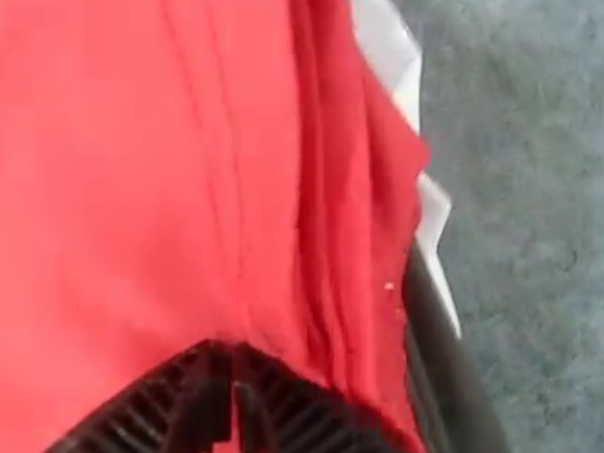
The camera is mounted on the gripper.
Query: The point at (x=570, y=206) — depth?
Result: Close to 0.172 m.
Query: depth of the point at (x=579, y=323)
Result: 0.173 m.
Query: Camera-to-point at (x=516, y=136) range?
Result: That's 0.172 m.
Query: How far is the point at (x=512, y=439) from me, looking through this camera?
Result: 0.174 m or so.
